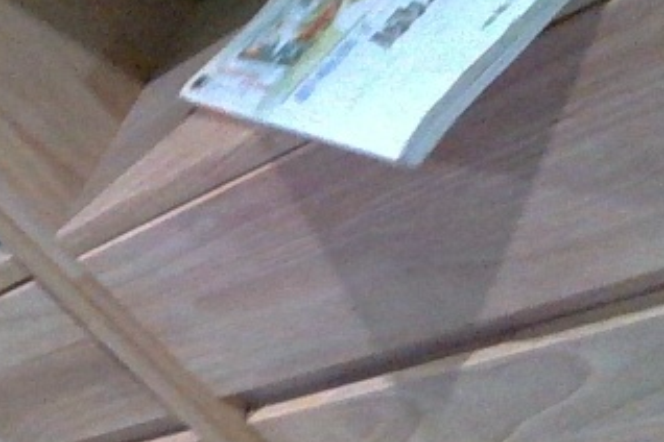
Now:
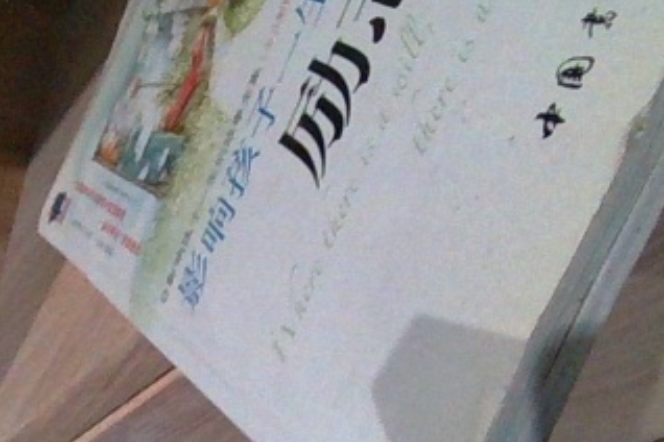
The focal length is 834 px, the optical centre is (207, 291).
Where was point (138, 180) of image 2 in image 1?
[274, 61]
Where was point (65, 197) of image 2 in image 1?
[207, 76]
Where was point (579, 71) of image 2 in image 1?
[502, 9]
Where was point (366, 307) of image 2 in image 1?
[397, 83]
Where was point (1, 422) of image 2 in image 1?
[112, 197]
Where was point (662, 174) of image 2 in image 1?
[518, 42]
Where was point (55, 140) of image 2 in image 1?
[177, 72]
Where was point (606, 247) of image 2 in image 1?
[493, 56]
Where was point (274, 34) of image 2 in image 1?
out of view
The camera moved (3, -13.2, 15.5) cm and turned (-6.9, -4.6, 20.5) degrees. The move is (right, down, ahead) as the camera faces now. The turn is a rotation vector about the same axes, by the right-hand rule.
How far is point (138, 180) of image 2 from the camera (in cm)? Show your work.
In image 1: (274, 61)
Lens distortion: small
Corrected for the turn = (274, 61) rotated by (6.9, 4.6, -20.5) degrees = (237, -73)
Shift in y = -73 - 180 = -253 px
Pixels from centre = -73 - 291 = -364 px
Depth = (focal length * move down - pixels from centre * move ahead) / shift = (834 * (-13.2) - (-364) * 15.5) / (-253) = (-11008.8 - (-5642)) / (-253) = -5366.8 / (-253) = 21.2 cm
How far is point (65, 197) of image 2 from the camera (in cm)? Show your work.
In image 1: (207, 76)
Lens distortion: small
Corrected for the turn = (207, 76) rotated by (6.9, 4.6, -20.5) degrees = (177, -31)
Shift in y = -31 - 197 = -228 px
Pixels from centre = -31 - 291 = -322 px
Depth = (focal length * move down - pixels from centre * move ahead) / shift = (834 * (-13.2) - (-322) * 15.5) / (-228) = (-11008.8 - (-4991)) / (-228) = -6017.8 / (-228) = 26.4 cm
